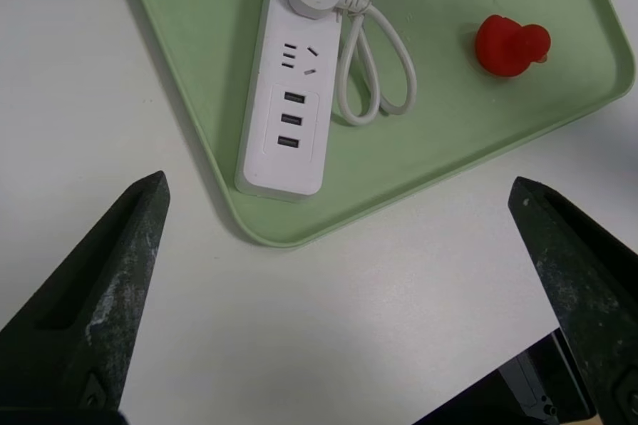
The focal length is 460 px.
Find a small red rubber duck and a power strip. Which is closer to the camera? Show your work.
Small red rubber duck: at (510, 44), depth ≈ 33.8 cm
Power strip: at (291, 83), depth ≈ 27.6 cm
Compare the depths: 27.6 < 33.8
Closer: power strip
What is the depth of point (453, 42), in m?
0.35
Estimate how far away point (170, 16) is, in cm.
29.1
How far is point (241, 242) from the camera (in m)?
0.29
